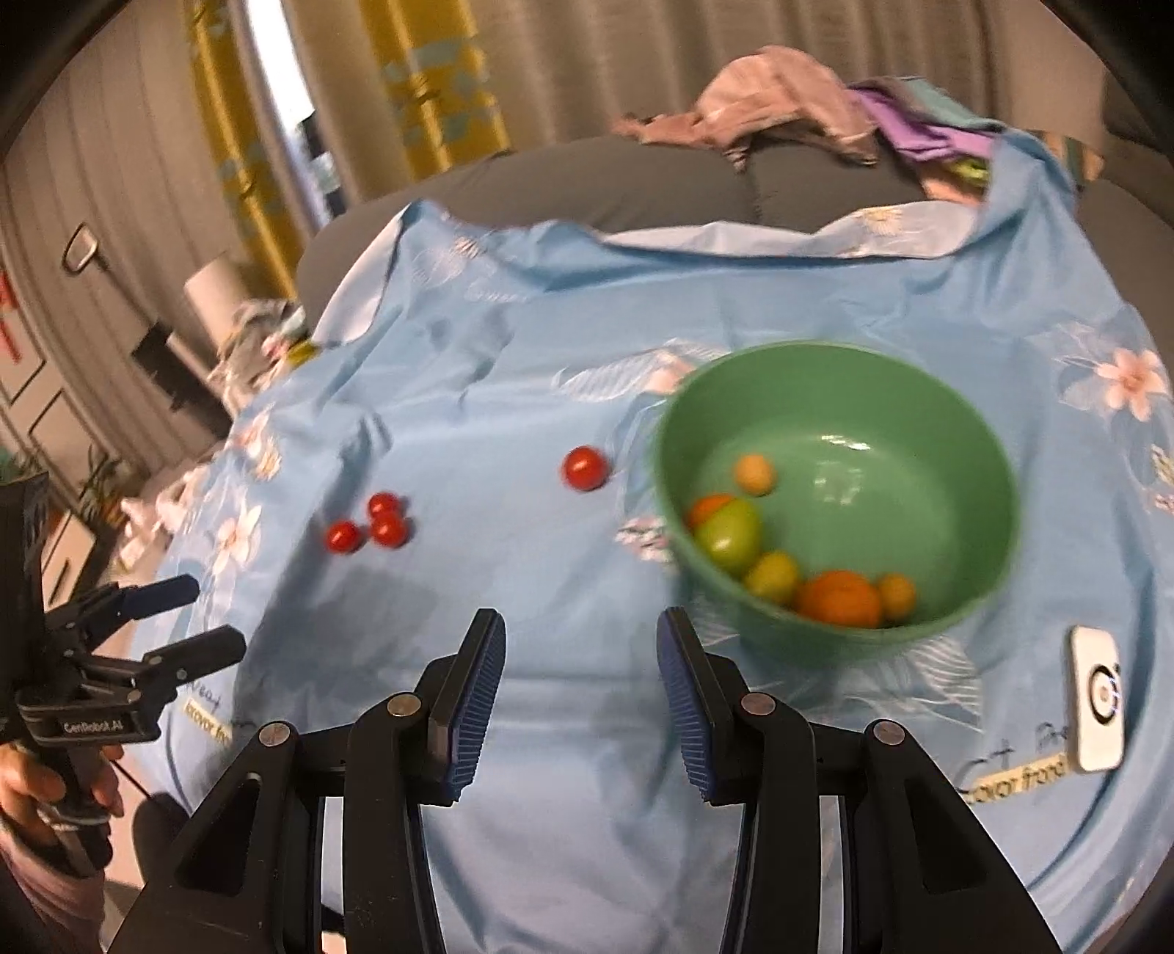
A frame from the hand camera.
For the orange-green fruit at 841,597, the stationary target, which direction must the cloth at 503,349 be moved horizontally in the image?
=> Right.
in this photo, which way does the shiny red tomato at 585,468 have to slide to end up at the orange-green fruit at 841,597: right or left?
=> Right.
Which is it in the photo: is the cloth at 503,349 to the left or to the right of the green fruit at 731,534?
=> Left.
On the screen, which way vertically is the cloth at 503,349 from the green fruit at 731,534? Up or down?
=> Up.
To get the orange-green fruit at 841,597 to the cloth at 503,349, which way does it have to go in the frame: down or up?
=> Up.
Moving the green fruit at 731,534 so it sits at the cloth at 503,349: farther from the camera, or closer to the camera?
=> Farther.
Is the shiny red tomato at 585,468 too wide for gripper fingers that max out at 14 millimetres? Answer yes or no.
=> Yes.
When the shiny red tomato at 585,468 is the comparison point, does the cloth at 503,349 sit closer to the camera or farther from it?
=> Farther.
